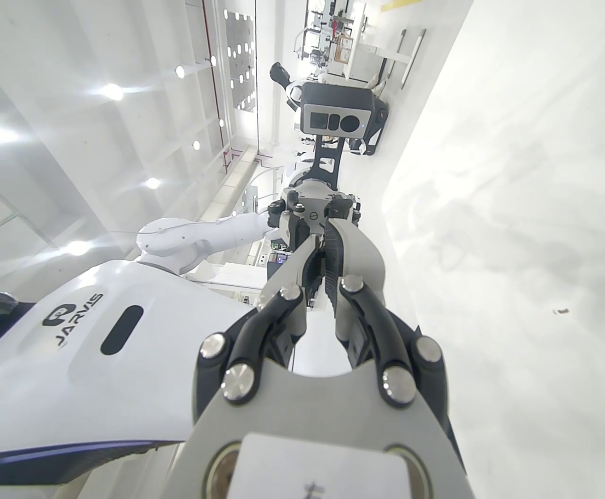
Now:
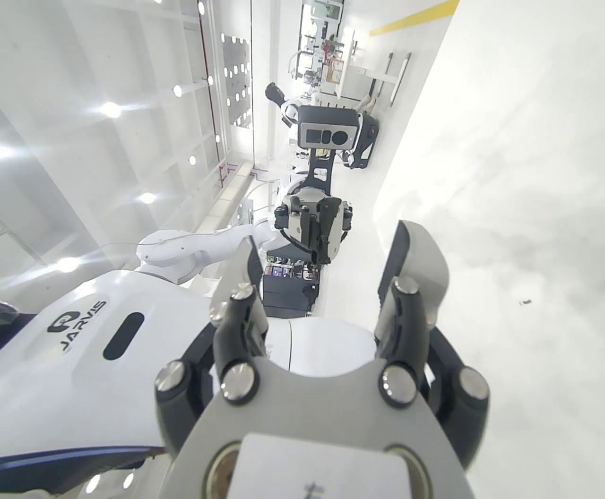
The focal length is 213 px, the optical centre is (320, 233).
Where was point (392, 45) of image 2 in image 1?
[405, 20]
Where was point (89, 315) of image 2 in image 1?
[85, 309]
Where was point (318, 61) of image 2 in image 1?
[326, 40]
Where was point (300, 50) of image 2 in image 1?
[307, 27]
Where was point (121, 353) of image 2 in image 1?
[119, 348]
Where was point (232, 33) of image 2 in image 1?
[235, 9]
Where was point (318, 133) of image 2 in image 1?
[324, 118]
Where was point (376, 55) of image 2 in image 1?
[388, 32]
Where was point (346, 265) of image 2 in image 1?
hidden
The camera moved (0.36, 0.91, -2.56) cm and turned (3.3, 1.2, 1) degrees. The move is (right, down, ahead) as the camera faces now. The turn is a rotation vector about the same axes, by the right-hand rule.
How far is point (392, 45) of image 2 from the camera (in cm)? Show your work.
In image 1: (405, 20)
Lens distortion: small
With the camera's turn undone = (405, 20) rotated by (-3.3, -1.2, -1) degrees = (392, 43)
Parallax in y = 43 − 45 = -2 px, too small to triangulate
Estimated depth ≈ 270.8 cm
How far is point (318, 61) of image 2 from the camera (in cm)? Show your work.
In image 1: (326, 40)
Lens distortion: small
With the camera's turn undone = (326, 40) rotated by (-3.3, -1.2, -1) degrees = (318, 61)
Parallax in x = 318 − 318 = 0 px, too small to triangulate
Estimated depth ≈ 570.9 cm
